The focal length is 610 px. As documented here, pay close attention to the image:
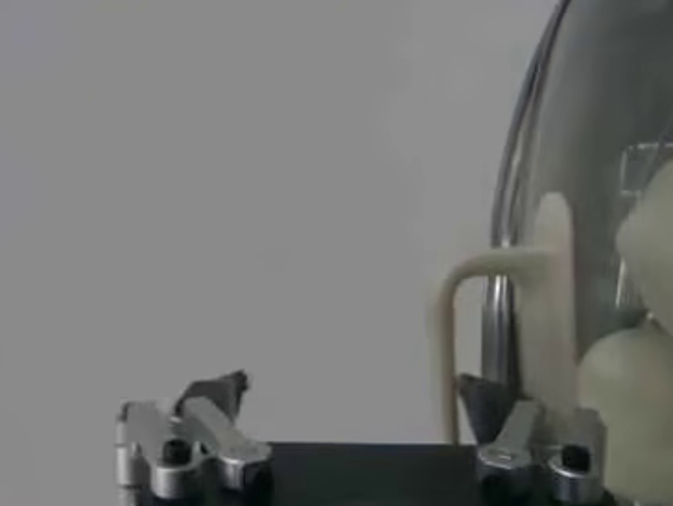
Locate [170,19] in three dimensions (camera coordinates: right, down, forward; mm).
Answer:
(-136, -191, 495)

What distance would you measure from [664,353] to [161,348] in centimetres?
38.3

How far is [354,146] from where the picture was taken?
0.505 metres

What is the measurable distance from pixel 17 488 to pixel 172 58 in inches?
15.14

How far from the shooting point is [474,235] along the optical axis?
19.99 inches

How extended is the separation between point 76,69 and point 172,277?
18.7 cm

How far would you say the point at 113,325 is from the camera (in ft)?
1.668

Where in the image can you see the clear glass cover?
(574,117)

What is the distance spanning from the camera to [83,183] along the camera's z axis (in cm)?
49.7

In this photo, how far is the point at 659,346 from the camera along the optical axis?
0.269 m

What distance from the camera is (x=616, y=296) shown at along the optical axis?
30.0cm

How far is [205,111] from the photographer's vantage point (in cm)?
49.9

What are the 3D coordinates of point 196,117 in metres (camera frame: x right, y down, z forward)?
(-0.116, -0.112, 0.499)

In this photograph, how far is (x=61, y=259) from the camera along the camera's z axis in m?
0.501

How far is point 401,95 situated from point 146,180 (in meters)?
0.222
